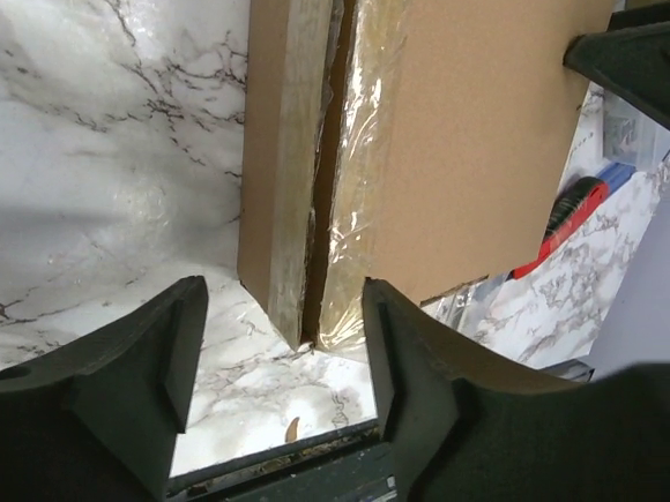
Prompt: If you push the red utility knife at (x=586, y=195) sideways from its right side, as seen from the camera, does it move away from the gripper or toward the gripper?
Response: toward the gripper

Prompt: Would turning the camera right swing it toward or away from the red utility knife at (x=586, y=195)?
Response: toward

